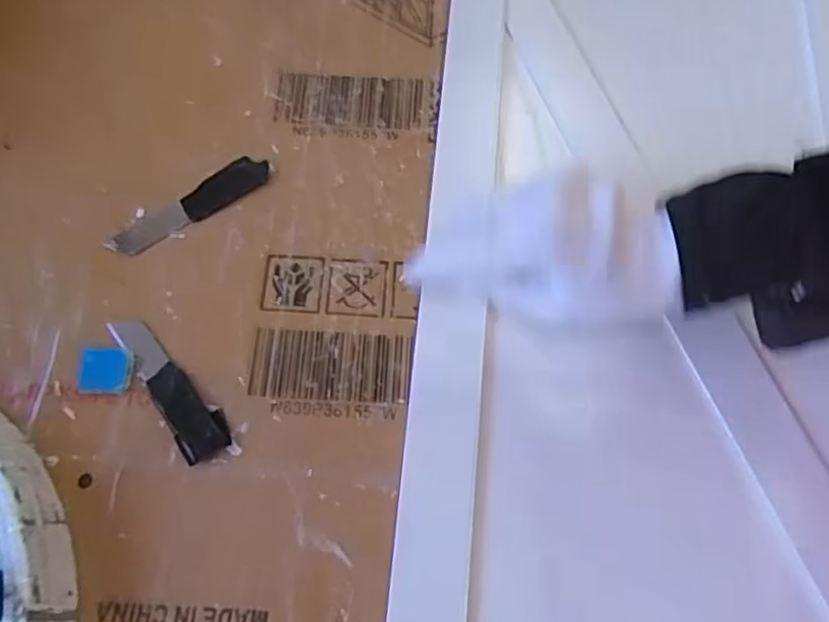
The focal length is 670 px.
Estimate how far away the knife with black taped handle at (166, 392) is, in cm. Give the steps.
Edges: (135, 321), (216, 456)
Real size ≈ 9.0 cm
Apparent size = √((216 - 135)² + (456 - 321)²) = 157 px
Distance from the camera = focal length · real size / apparent size = 670 · 9.0 / 157 = 38.4 cm
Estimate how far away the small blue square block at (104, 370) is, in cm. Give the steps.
Edges: (77, 369), (132, 369)
Real size ≈ 3.1 cm
Apparent size = 132 - 77 = 55 px
Distance from the camera = focal length · real size / apparent size = 670 · 3.1 / 55 = 37.8 cm
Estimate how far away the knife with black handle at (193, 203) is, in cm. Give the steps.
Edges: (114, 251), (268, 161)
Real size ≈ 11.5 cm
Apparent size = √((268 - 114)² + (251 - 161)²) = 178 px
Distance from the camera = focal length · real size / apparent size = 670 · 11.5 / 178 = 43.3 cm
